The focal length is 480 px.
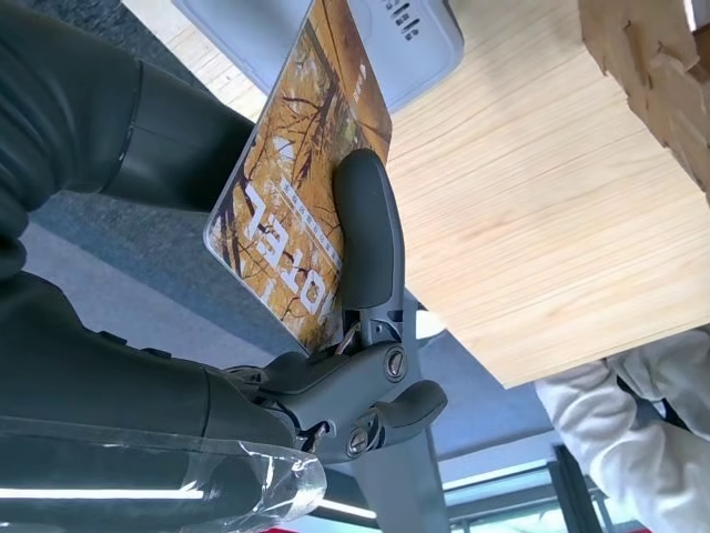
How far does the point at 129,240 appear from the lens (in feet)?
4.49

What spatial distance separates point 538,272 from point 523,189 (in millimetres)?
104

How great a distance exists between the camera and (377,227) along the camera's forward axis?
0.444 feet

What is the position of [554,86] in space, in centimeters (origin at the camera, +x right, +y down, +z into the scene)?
(11.2, -10.1, 26.7)

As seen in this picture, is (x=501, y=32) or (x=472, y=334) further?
(x=472, y=334)

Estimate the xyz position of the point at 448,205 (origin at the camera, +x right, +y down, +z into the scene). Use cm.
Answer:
(6.5, -4.2, 33.0)

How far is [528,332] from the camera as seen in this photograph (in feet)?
1.58

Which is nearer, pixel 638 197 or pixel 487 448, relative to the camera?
pixel 638 197

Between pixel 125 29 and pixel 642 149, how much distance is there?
96.3 cm

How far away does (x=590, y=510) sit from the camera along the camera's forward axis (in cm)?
299.6

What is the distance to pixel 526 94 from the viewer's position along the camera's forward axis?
269mm

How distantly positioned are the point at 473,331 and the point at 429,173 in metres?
0.21

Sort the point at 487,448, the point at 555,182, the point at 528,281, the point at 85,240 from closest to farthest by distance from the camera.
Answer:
the point at 555,182 → the point at 528,281 → the point at 85,240 → the point at 487,448

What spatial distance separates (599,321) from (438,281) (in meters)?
0.20

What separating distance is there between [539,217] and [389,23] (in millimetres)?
199

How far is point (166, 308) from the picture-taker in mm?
1610

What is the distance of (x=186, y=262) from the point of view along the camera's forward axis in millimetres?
1459

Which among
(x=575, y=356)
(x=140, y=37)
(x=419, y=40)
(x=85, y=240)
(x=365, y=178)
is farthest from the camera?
(x=85, y=240)

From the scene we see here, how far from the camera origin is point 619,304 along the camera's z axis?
1.495 ft

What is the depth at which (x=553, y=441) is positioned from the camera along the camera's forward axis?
10.385 feet

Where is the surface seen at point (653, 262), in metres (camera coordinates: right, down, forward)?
(0.258, -0.003, 0.408)

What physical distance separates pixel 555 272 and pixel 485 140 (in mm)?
167

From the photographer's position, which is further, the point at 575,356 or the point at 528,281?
the point at 575,356
